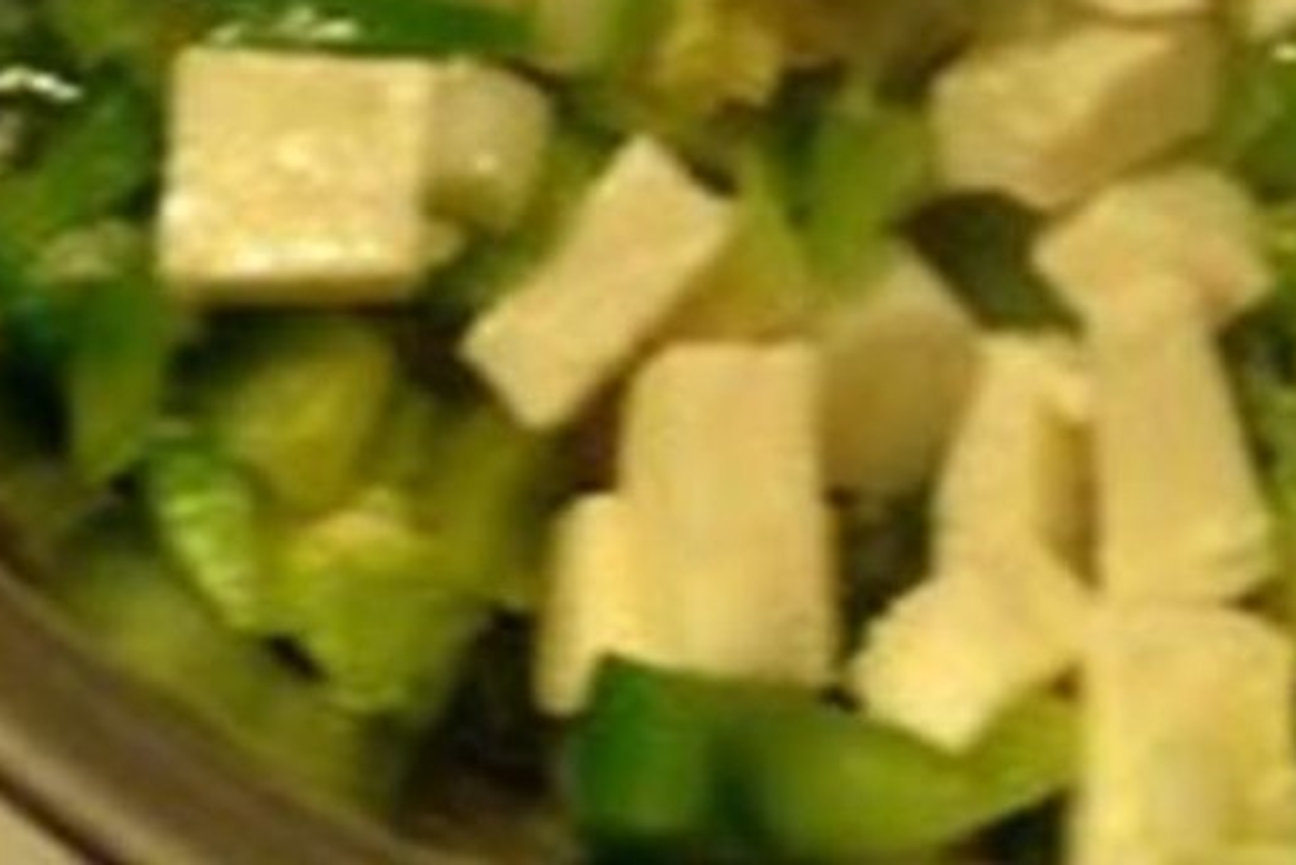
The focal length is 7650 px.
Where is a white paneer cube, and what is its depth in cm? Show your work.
Location: (734, 513)
Endpoints: (711, 346), (754, 678)
Apparent span = √((754 − 711)² + (678 − 346)²) = 335 px
Actual span ≈ 1.8 cm
Distance from the camera = focal length × actual span / apparent span = 7650 × 1.8 / 335 = 41.1 cm
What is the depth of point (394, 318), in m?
0.42
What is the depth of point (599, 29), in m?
0.43
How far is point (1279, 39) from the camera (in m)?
0.44
